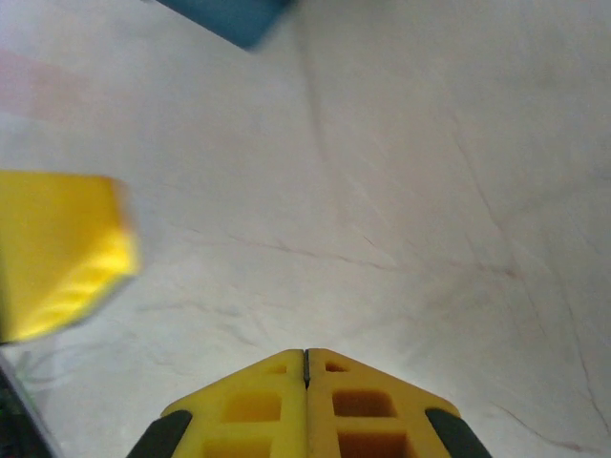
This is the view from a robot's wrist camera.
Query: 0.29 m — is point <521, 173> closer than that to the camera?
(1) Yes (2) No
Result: 1
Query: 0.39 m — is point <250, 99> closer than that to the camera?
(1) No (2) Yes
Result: 2
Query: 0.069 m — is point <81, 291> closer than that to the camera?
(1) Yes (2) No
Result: 2
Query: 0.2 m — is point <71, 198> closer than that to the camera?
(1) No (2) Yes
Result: 2
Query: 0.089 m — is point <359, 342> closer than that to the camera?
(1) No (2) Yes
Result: 1
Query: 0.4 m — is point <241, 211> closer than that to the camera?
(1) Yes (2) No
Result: 1
